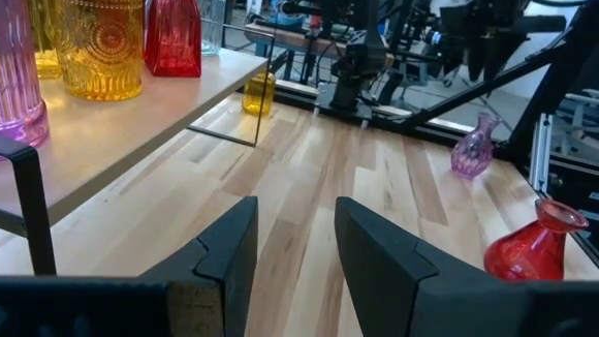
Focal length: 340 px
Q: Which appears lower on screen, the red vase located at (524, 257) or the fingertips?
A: the red vase located at (524, 257)
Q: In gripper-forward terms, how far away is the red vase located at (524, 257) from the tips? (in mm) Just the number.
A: 188
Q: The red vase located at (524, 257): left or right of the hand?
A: right
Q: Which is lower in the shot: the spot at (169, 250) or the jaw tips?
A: the spot at (169, 250)
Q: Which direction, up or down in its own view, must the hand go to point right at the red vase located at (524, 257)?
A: down
